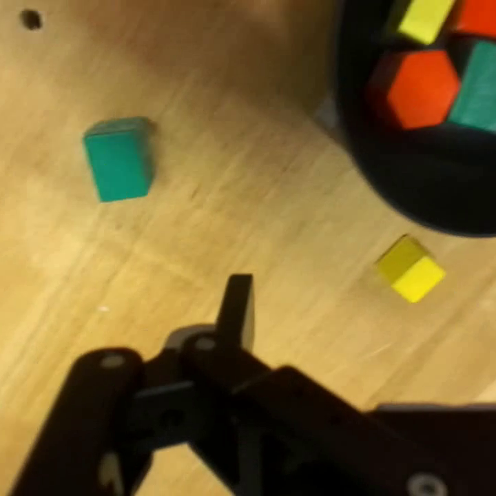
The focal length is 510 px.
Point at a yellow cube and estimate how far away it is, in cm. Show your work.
Location: (412, 271)
Opposite edges: (389, 248), (429, 291)
Span in pixels = sqrt((429 - 389)^2 + (291 - 248)^2) = 59 px
True span ≈ 3.7 cm
Distance = focal length * true span / span in pixels = 510 * 3.7 / 59 = 32.0 cm
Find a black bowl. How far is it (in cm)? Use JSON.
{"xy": [481, 193], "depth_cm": 26.4}
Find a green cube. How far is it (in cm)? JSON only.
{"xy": [118, 162], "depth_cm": 23.8}
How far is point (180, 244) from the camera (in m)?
0.298
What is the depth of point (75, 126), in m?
0.260
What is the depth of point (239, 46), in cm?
25.5
